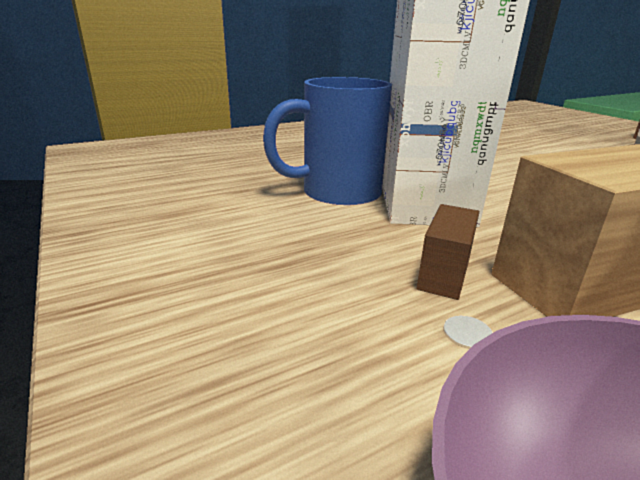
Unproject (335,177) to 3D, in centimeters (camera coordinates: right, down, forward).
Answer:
(1.2, -5.0, 33.6)

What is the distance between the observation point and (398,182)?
0.301 meters

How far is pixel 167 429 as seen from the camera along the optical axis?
15.6 cm

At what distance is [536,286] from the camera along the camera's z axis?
8.78 inches

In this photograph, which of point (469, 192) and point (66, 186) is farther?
point (66, 186)

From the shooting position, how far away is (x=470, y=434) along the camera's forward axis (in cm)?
13.1

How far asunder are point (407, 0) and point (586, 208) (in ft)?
0.590

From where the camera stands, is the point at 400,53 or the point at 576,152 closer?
the point at 576,152

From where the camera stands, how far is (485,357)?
14.2 cm

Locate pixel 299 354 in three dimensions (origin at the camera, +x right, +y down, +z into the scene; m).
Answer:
(-0.009, 0.052, 0.192)

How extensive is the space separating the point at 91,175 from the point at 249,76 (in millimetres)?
2227

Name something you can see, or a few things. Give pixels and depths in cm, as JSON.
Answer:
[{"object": "coin", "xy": [465, 330], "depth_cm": 20.6}]

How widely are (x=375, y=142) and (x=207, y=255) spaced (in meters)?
0.156

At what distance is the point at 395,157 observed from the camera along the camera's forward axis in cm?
30.3

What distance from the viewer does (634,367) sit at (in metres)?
0.154

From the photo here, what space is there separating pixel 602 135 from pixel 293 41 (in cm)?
209.0

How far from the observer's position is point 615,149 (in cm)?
23.5

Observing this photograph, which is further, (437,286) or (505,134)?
(505,134)
